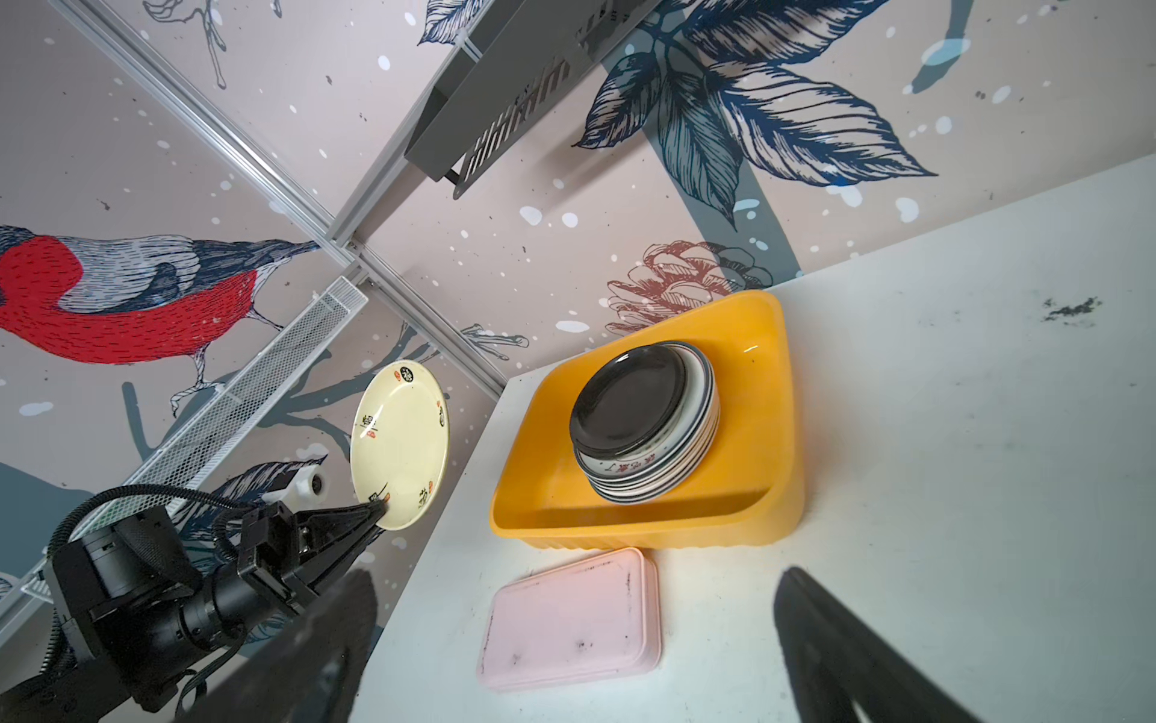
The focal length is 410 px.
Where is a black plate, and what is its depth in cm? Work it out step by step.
Position in the image: (628, 400)
Endpoints: (579, 450), (676, 352)
Apparent size = √((676 - 579)² + (450 - 352)²) = 138 px
Physical size ≈ 14.9 cm
Distance from the camera = focal length × physical size / apparent size = 410 × 14.9 / 138 = 44.3 cm
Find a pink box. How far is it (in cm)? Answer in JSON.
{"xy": [575, 628], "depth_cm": 36.3}
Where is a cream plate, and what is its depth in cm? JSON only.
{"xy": [399, 445], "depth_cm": 42.1}
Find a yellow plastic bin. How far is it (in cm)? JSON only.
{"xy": [732, 475], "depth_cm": 38.5}
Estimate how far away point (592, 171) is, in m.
0.52
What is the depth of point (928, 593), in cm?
25.3
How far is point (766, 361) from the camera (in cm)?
44.6
